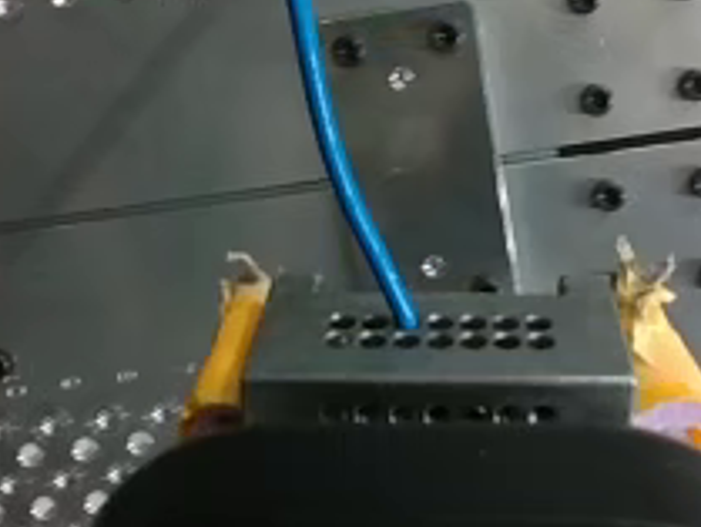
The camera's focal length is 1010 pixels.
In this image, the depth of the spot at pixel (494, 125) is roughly 12.9 in.
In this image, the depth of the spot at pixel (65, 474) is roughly 14.4 in.
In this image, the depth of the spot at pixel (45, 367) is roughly 14.1 in.
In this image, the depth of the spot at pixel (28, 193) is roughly 13.8 in.
